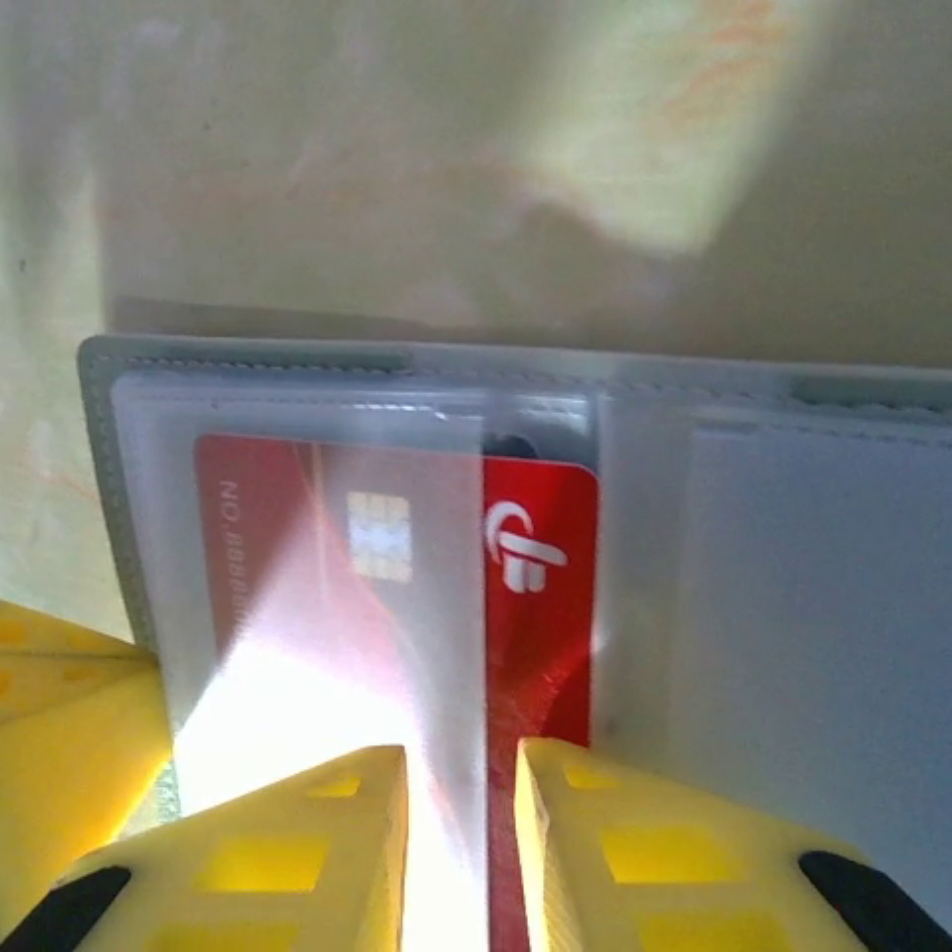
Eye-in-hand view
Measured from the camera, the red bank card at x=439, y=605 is four inches away.
